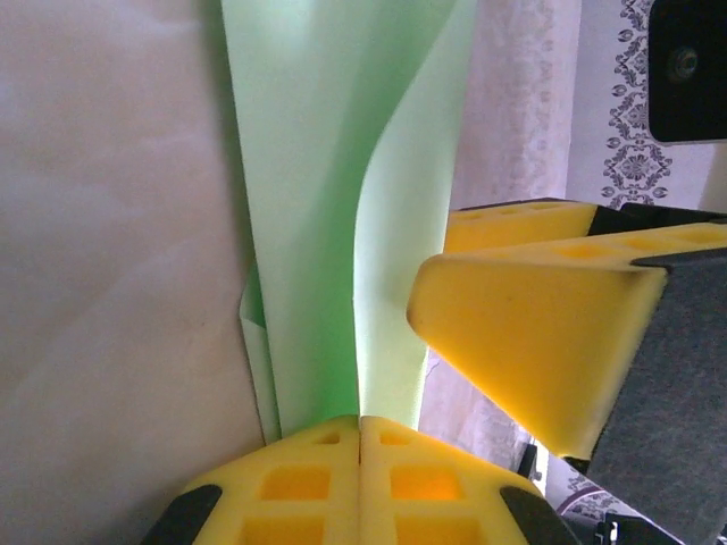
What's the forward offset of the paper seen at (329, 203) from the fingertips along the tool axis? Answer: 0.013 m ahead.
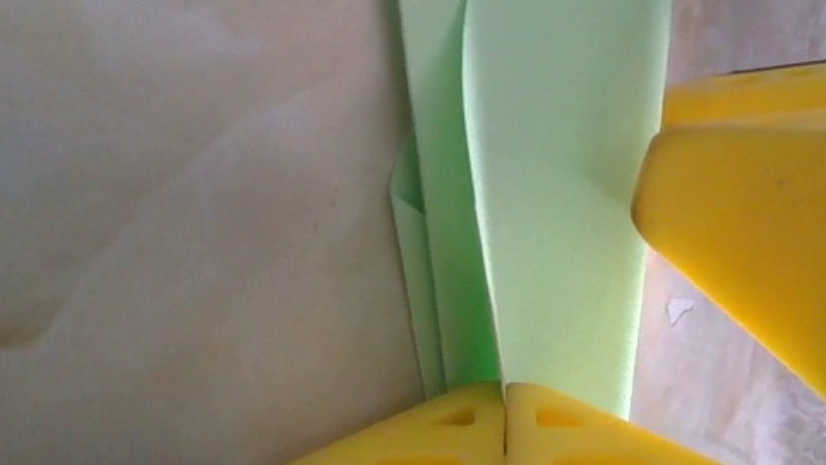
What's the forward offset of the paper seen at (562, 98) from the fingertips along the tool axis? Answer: 0.021 m ahead.
